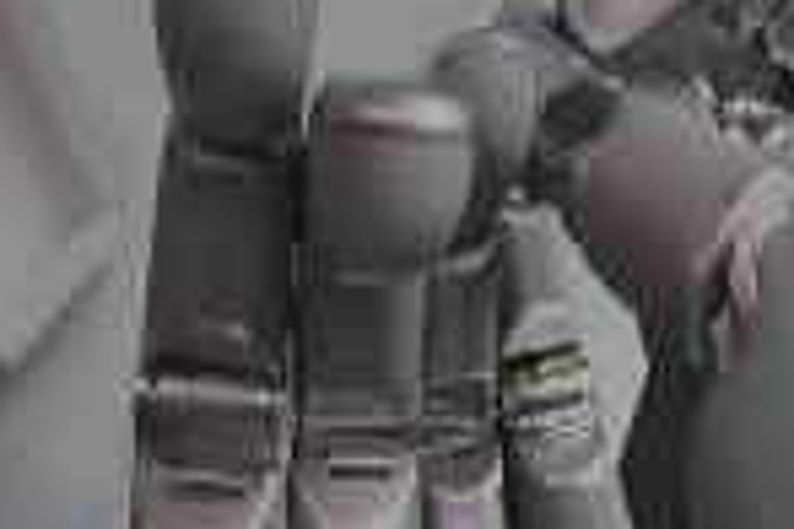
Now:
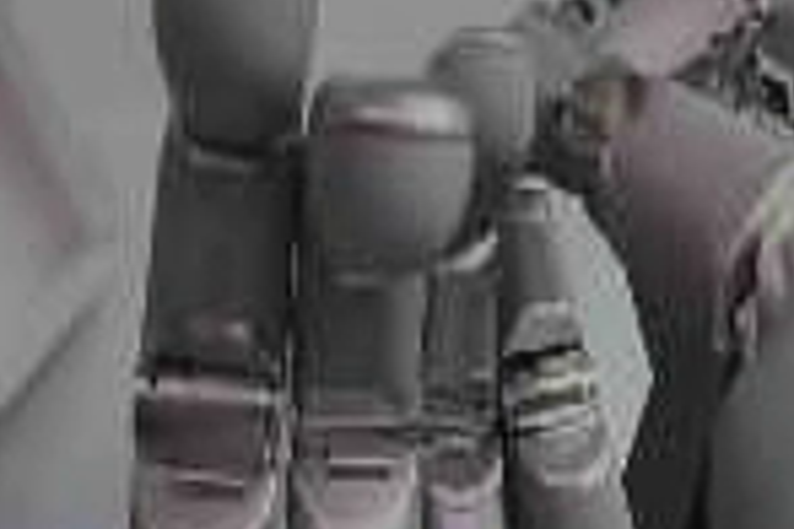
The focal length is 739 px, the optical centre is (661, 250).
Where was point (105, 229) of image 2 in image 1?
[115, 198]
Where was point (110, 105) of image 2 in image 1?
[121, 77]
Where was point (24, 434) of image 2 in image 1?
[34, 387]
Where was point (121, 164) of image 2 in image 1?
[132, 132]
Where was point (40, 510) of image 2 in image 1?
[47, 465]
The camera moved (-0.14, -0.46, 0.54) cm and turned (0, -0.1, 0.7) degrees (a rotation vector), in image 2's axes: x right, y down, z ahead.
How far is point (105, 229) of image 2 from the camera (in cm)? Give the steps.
Match in image 1: (115, 198)
Lens distortion: too large to triangulate
Estimated depth ≈ 11.8 cm
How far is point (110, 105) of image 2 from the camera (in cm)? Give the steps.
Match in image 1: (121, 77)
Lens distortion: too large to triangulate
Estimated depth ≈ 12.5 cm
